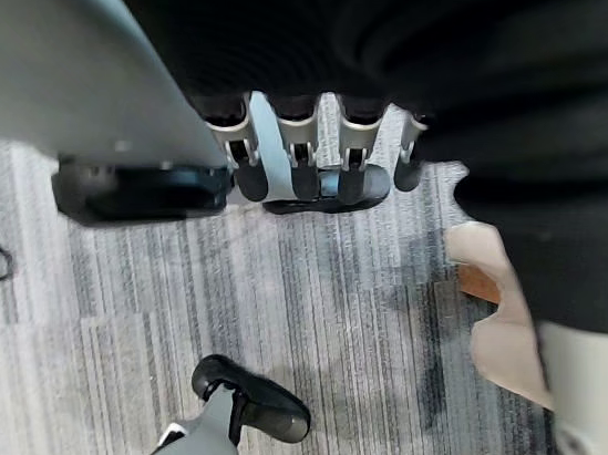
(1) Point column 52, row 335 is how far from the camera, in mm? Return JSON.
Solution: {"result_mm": 581}
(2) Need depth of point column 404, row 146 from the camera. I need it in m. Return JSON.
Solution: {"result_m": 0.147}
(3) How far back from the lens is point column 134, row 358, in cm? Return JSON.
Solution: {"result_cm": 57.0}
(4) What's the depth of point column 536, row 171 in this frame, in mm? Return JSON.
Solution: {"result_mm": 69}
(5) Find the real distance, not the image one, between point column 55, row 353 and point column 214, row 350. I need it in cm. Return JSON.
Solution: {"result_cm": 27.4}
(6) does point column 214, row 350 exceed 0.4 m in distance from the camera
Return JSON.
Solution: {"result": true}
